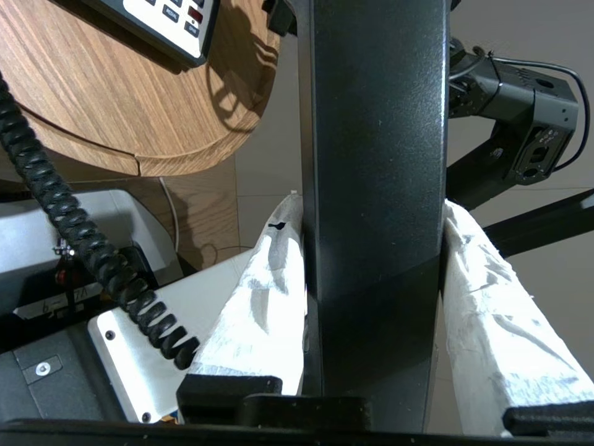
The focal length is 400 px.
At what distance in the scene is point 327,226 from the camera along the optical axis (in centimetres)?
11.7

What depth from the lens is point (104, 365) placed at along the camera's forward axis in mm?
423

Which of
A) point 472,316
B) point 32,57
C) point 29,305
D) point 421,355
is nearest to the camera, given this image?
point 472,316

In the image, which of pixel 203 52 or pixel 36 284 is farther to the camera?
pixel 36 284

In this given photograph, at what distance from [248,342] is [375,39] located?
0.083m

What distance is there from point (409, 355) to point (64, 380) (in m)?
0.381

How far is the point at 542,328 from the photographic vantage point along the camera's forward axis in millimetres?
84

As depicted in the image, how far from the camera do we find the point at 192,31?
33.4 cm

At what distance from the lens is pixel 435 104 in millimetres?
111

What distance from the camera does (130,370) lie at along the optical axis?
0.424m

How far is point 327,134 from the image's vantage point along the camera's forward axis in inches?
4.37

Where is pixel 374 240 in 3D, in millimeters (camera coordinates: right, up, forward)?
(23, -5, 119)

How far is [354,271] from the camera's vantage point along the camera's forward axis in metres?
0.121

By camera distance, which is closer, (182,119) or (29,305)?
(182,119)

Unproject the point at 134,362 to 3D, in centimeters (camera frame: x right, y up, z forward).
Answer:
(-16.4, -14.2, 42.7)

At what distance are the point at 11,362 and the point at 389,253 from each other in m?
0.391

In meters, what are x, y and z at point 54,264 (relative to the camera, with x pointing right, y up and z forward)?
(-0.351, -0.060, 0.621)

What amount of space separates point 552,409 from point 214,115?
394 millimetres

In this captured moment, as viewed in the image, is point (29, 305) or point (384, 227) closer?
point (384, 227)

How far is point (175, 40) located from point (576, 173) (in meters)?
0.890

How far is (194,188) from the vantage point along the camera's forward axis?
123.4 centimetres

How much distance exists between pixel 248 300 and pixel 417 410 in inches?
3.02

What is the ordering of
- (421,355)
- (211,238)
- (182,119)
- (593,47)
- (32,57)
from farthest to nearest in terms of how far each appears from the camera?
(211,238) > (593,47) > (182,119) > (32,57) > (421,355)
